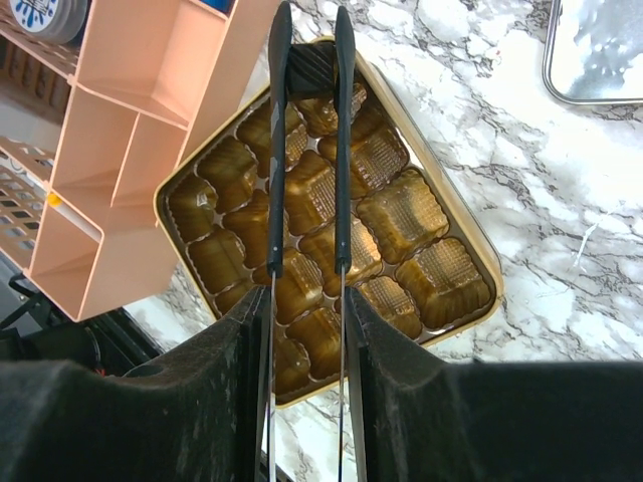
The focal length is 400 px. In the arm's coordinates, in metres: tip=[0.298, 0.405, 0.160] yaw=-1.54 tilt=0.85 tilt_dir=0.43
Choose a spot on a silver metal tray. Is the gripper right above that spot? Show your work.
Silver metal tray: pixel (593, 64)
Spot straight below the gripper: (380, 260)
Offset right in the image ~ 0.110 m
Offset up in the image ~ 0.108 m
Image right, in the arm's axes = (cos(yaw), sin(yaw)) = (cos(-1.54), sin(-1.54)) = (0.031, -1.000)
Image up, in the arm's axes = (-sin(yaw), cos(yaw)) = (1.000, 0.031)
Move = offset right * image right + offset up * image up = 0.110 * (0.031, -1.000) + 0.108 * (1.000, 0.031) = (0.111, -0.107) m
Goal = tip + move = (0.298, 0.405) + (0.111, -0.107) = (0.409, 0.298) m
Distance to move = sqrt(0.111**2 + (-0.107)**2) = 0.154 m
Lined up (within 0.02 m)? 0.154 >= 0.02, so no
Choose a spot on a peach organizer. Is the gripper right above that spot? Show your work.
Peach organizer: pixel (157, 75)
Spot straight below the gripper: (380, 260)
Offset right in the image ~ -0.181 m
Offset up in the image ~ 0.135 m
Image right, in the arm's axes = (cos(yaw), sin(yaw)) = (cos(-1.54), sin(-1.54)) = (0.031, -1.000)
Image up, in the arm's axes = (-sin(yaw), cos(yaw)) = (1.000, 0.031)
Move = offset right * image right + offset up * image up = -0.181 * (0.031, -1.000) + 0.135 * (1.000, 0.031) = (0.129, 0.185) m
Goal = tip + move = (0.298, 0.405) + (0.129, 0.185) = (0.427, 0.590) m
Distance to move = sqrt(0.129**2 + 0.185**2) = 0.226 m
Lined up (within 0.02 m)? 0.226 >= 0.02, so no
